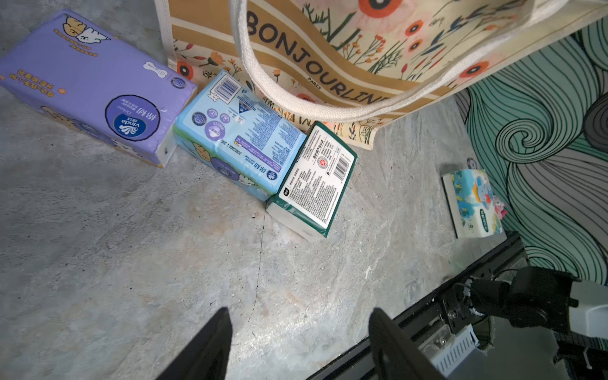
For a person facing the camera, which one is on their right, the light blue pack at (231, 131) or the purple pack at (77, 73)?
A) the purple pack
B) the light blue pack
A
If the image is rotated 180 degrees, which side of the light blue pack at (231, 131) does the purple pack at (77, 73) end up on: left or right?
A) left
B) right
B
